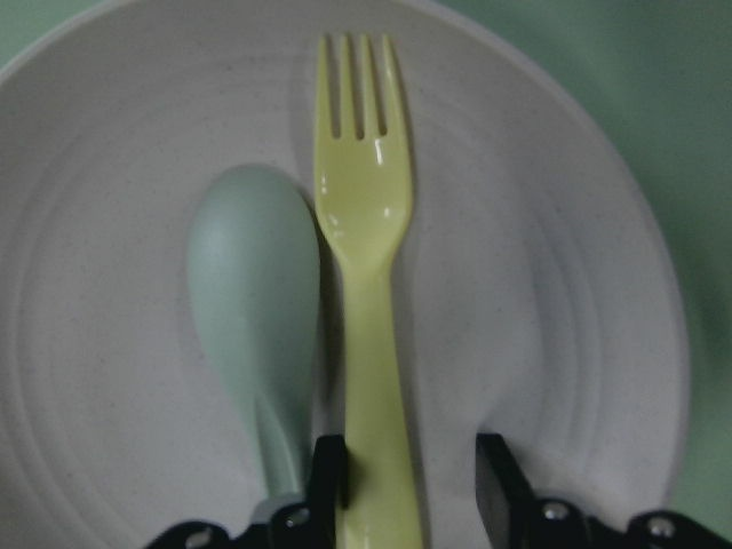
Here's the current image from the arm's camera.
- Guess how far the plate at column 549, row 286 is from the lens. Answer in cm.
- 14.1 cm.
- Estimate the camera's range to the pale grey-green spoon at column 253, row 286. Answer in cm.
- That's 13.9 cm.
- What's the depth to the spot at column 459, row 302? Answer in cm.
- Somewhere near 14.8 cm.
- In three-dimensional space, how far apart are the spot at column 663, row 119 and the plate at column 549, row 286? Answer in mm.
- 54 mm or so.
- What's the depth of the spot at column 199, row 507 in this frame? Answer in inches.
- 6.3 in or so.
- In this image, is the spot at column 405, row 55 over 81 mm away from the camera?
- yes
